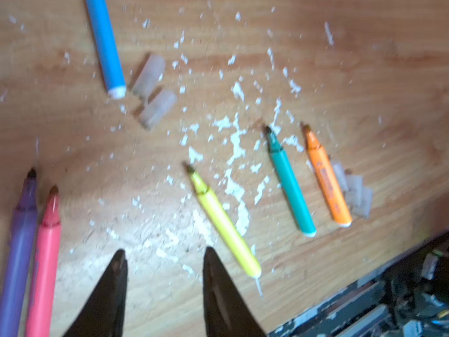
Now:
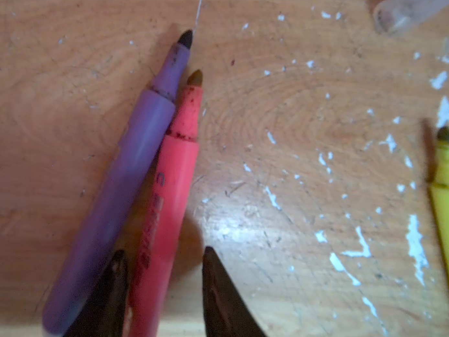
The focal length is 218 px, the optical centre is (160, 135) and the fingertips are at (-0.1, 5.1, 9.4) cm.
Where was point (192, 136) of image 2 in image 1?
[54, 222]
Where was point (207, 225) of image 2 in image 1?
[77, 265]
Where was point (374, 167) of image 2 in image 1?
[165, 195]
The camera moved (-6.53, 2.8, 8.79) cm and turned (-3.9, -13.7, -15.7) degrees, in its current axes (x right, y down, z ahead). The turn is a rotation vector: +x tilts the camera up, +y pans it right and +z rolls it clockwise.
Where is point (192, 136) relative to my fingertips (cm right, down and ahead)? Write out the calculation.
Same point in image 1: (54, 222)
Lens distortion: small
Corrected for the turn = (54, 222) rotated by (3.9, 13.7, 15.7) degrees = (99, 177)
Parallax in x = 99 - 192 = -93 px
Pixels from centre = 99 - 160 = -61 px
Depth = (focal length * move right - pixels from centre * move ahead) / parallax = (218 * (-6.53) - (-61) * 8.79) / (-93) = (-1423.54 - (-536.19)) / (-93) = -887.35 / (-93) = 9.5 cm
Right of the camera = (x - centre x) * depth / focal length = (192 - 160) * 9.5 / 218 = 1.4 cm
Down from the camera = (y - centre y) * depth / focal length = (136 - 135) * 9.5 / 218 = 0.0 cm
From the fingertips = (right, down, depth) - fingertips = (1.4, 0.0, 9.5) - (-0.1, 5.1, 9.4) = (1.5, -5.1, 0.1) cm
Between the fingers? no
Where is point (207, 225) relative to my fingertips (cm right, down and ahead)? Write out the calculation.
Same point in image 1: (77, 265)
Lens distortion: small
Corrected for the turn = (77, 265) rotated by (3.9, 13.7, 15.7) degrees = (108, 220)
Parallax in x = 108 - 207 = -99 px
Pixels from centre = 108 - 160 = -52 px
Depth = (focal length * move right - pixels from centre * move ahead) / parallax = (218 * (-6.53) - (-52) * 8.79) / (-99) = (-1423.54 - (-457.08)) / (-99) = -966.46 / (-99) = 9.8 cm
Right of the camera ≈ 2.1 cm
Down from the camera ≈ 3.8 cm
From the fingertips = (right, down, depth) - fingertips = (2.1, 3.8, 9.8) - (-0.1, 5.1, 9.4) = (2.2, -1.3, 0.4) cm
Between the fingers? maybe
